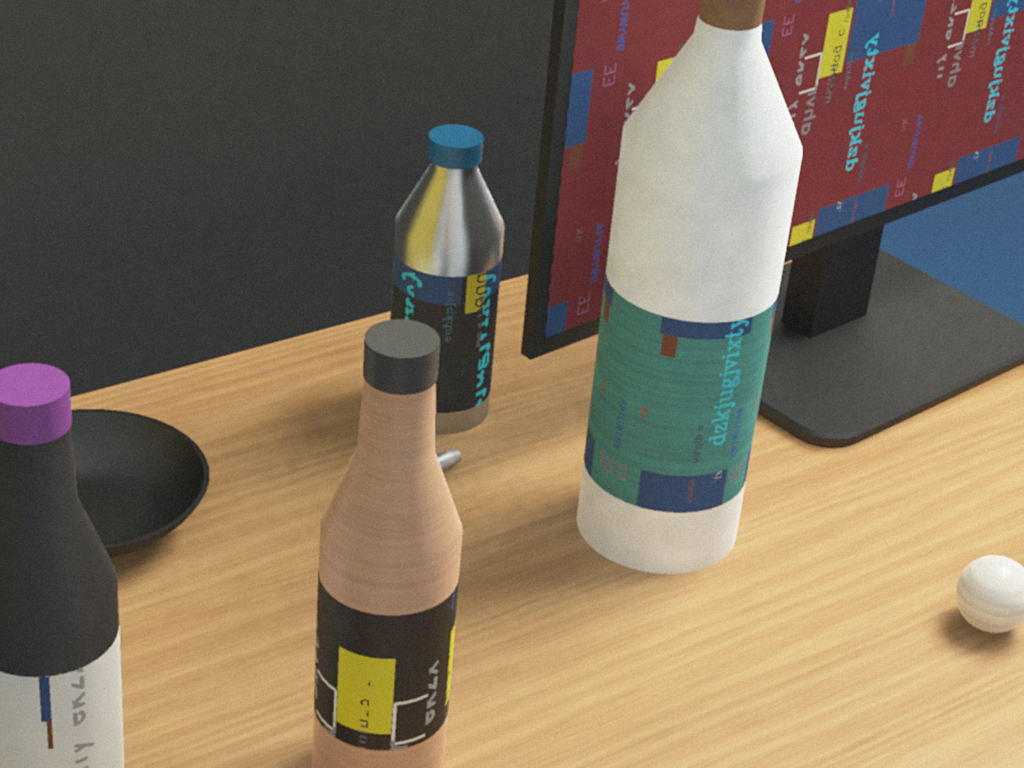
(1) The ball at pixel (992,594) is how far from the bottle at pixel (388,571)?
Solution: ~35.6 centimeters.
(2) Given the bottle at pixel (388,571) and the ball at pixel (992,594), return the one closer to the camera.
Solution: The bottle.
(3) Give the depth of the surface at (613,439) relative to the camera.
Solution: ~101.6 centimeters.
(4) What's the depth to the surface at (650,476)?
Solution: ~101.3 centimeters.
